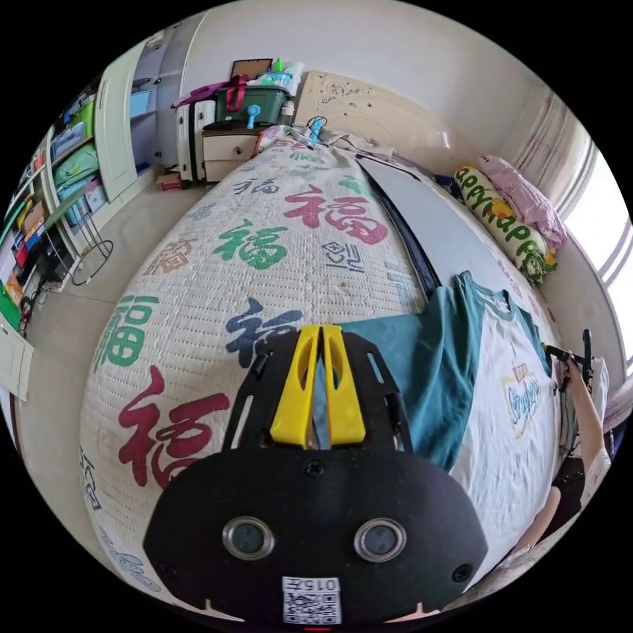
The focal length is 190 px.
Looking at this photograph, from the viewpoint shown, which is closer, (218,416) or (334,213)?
(218,416)

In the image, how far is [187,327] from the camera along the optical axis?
0.25 meters

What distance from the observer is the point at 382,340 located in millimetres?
282

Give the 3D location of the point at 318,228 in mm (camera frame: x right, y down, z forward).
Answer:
(5, -227, 455)

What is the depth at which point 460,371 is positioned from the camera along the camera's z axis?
0.28m

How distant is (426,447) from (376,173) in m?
1.30

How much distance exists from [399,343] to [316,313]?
14.7 cm

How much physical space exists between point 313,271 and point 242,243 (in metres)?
0.17

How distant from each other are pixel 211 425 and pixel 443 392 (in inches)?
14.00

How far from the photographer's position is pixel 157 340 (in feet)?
0.74

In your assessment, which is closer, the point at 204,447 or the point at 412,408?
the point at 204,447

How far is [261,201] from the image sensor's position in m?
0.49

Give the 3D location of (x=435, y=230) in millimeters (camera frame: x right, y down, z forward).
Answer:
(467, -346, 604)

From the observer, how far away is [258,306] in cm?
29.7

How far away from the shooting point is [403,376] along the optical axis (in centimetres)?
25.4

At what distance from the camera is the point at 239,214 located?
43.4cm

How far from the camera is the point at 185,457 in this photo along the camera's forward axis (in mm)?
157

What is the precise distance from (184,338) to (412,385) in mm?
355

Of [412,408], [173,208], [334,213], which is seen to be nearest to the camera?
[412,408]

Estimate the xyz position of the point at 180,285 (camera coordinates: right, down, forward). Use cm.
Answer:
(-25.1, -6.0, 28.9)

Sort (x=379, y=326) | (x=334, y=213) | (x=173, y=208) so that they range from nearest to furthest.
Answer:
(x=379, y=326) < (x=334, y=213) < (x=173, y=208)

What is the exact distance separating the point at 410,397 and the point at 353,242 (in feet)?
1.24

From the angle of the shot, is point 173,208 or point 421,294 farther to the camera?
point 173,208
